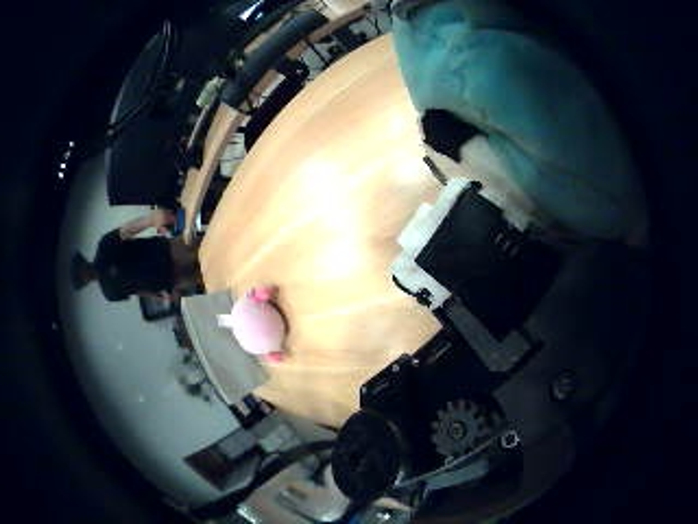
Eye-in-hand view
> What's the depth of point column 350, row 337 in this frame (cm)? Leave out the unit.
24.5
> Depth-wise, point column 313, row 402 or point column 384, row 298: which comes first?
point column 384, row 298
> Estimate depth: point column 430, row 182. Report lengths in cm. Leave out the unit.
16.3
> the camera and point column 321, row 348 more than 18 centimeters apart?
yes
> what depth is point column 230, row 387 at
Report lengths in cm. Leave out the unit.
31.0
